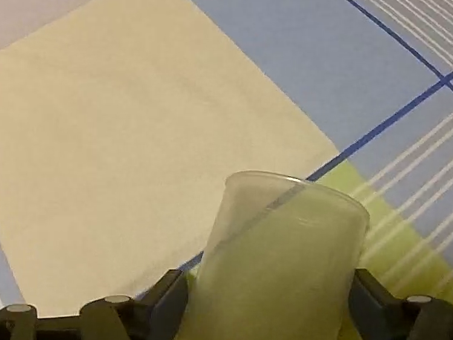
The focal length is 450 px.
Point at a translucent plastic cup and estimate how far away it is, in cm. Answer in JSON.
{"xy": [268, 297], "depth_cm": 13.3}
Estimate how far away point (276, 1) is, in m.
0.24
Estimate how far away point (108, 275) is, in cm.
16.0
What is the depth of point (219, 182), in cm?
18.3
